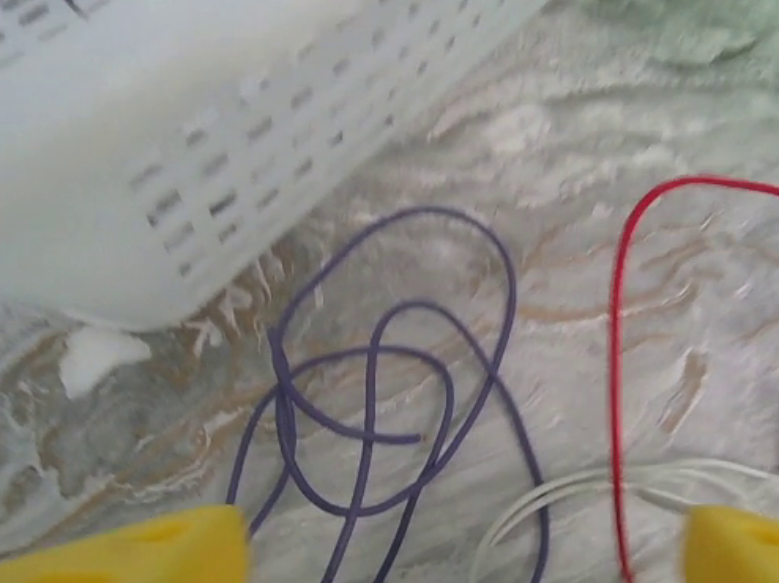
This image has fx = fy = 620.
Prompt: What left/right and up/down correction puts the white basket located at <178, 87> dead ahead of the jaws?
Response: Just 1.1 in to the left and 2.6 in up.

